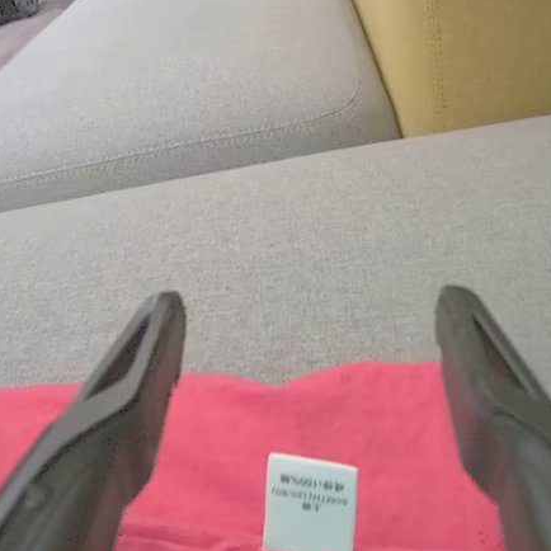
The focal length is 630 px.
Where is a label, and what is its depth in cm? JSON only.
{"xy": [307, 508], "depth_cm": 17.8}
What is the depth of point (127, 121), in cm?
64.8
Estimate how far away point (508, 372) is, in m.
0.089
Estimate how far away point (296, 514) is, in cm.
17.9
